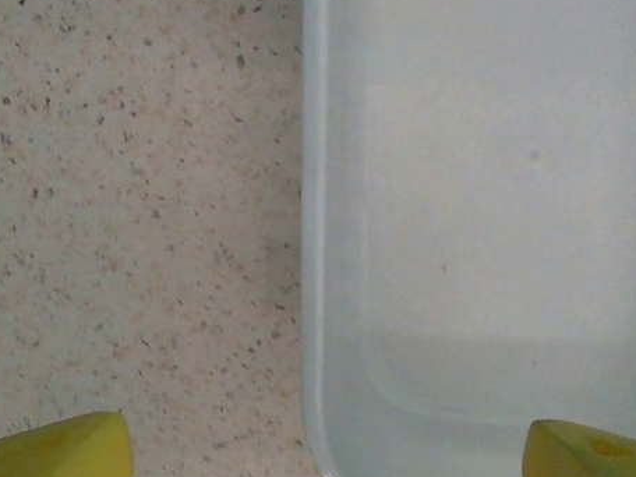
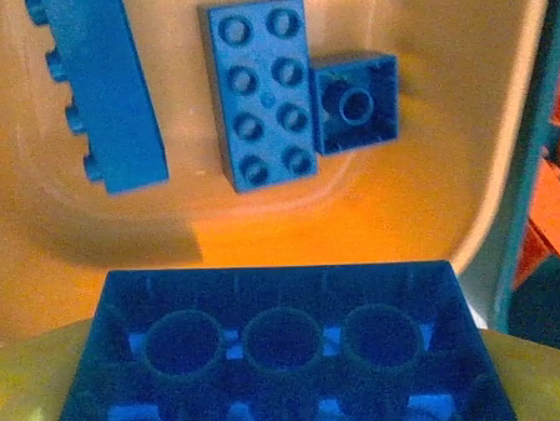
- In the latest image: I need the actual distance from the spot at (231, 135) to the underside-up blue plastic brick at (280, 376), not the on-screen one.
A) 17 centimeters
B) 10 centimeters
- B)
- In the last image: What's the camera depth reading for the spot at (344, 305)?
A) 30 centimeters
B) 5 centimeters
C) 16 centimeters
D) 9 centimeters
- D)
